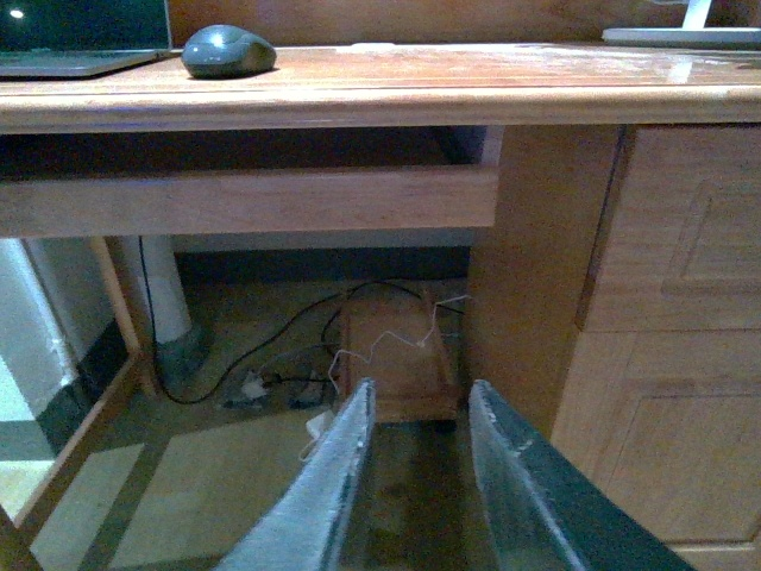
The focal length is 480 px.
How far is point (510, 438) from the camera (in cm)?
7.9
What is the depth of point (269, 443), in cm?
103.8
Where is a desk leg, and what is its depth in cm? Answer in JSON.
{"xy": [123, 290], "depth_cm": 106.7}
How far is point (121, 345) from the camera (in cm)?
119.1
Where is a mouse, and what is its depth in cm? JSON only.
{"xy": [220, 52], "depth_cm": 40.0}
